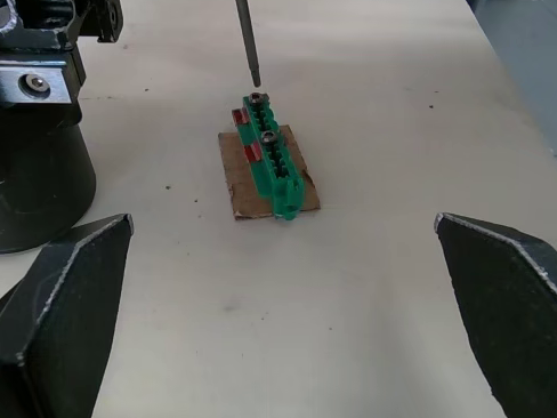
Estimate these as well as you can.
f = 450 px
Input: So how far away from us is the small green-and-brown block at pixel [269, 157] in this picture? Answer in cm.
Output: ~14.0 centimeters
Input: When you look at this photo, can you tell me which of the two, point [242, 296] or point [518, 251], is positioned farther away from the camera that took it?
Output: Point [242, 296]
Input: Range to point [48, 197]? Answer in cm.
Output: ~12.1 centimeters
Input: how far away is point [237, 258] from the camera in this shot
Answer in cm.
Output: ~13.3 centimeters
